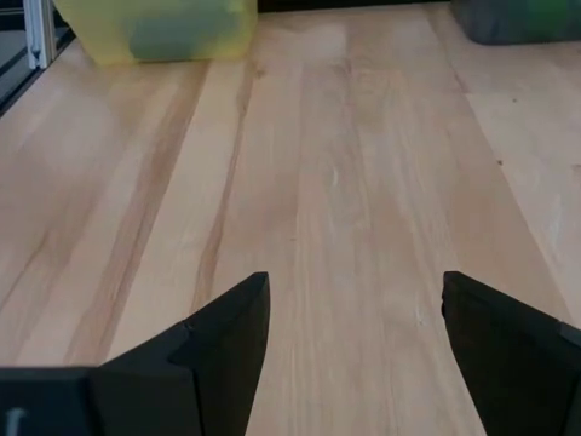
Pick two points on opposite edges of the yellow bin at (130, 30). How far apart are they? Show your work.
Actual size: about 17.0 cm
Edges: (75, 32), (252, 32)
Apparent size = 252 - 75 = 177 px
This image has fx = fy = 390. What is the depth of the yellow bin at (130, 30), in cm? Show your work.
Depth = focal length * actual size / apparent size = 390 * 17.0 / 177 = 37.5 cm
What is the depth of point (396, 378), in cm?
17.6
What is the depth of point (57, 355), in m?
0.194
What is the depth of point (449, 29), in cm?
41.0
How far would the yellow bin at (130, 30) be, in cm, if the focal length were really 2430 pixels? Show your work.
Depth = focal length * actual size / apparent size = 2430 * 17.0 / 177 = 233.4 cm
